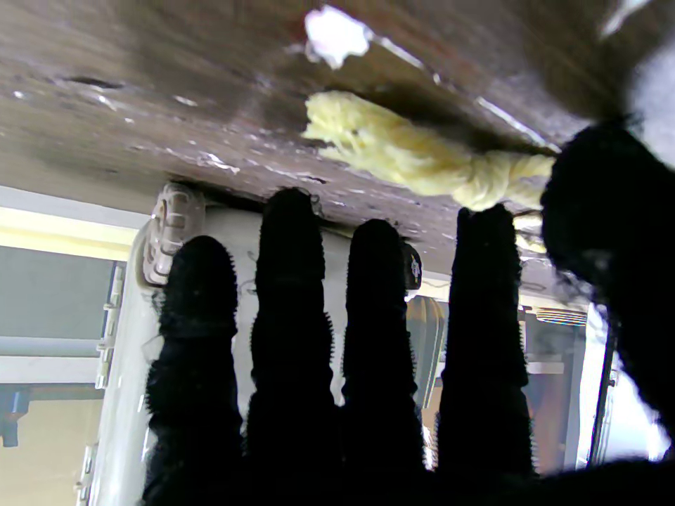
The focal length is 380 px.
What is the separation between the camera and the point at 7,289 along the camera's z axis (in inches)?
16.04

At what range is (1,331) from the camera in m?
0.404

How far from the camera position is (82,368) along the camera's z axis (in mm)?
434

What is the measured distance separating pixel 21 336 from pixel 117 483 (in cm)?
31.0

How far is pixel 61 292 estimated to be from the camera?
1.419 ft

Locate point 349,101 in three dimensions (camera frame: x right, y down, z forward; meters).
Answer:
(0.003, -0.030, 0.078)

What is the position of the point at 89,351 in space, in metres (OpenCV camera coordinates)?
(-0.285, 0.114, 0.439)

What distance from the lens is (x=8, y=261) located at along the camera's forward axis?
406mm

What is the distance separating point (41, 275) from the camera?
1.384 ft

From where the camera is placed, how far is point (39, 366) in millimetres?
415

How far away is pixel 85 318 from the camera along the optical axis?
17.33 inches

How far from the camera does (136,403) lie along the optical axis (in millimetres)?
206

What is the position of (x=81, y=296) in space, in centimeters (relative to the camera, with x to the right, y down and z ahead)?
(-29.5, 5.0, 44.0)
